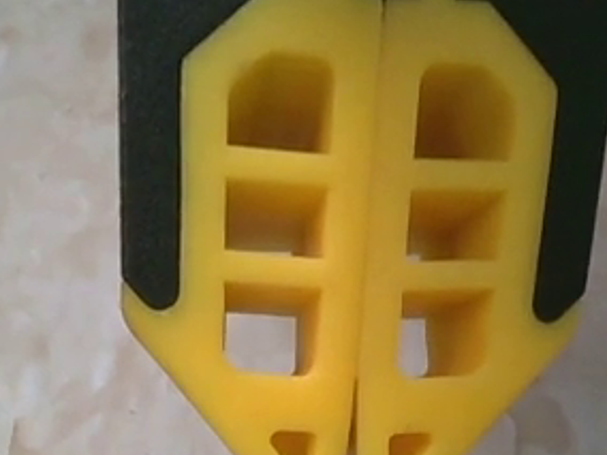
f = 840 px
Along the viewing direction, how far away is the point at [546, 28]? 0.088 metres, roughly.
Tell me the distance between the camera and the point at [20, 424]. 0.292 metres from the camera.
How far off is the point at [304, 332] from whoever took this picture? Around 0.100 metres.
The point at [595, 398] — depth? It's 0.334 metres away.
